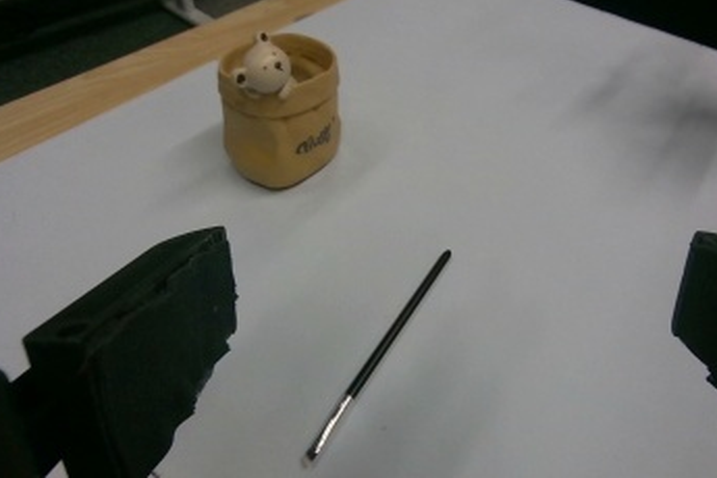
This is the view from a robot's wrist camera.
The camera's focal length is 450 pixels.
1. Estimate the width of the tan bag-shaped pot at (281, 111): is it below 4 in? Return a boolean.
true
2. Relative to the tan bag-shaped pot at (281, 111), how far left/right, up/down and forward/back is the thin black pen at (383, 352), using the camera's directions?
2.5 in to the right, 5.5 in down, 1.1 in back
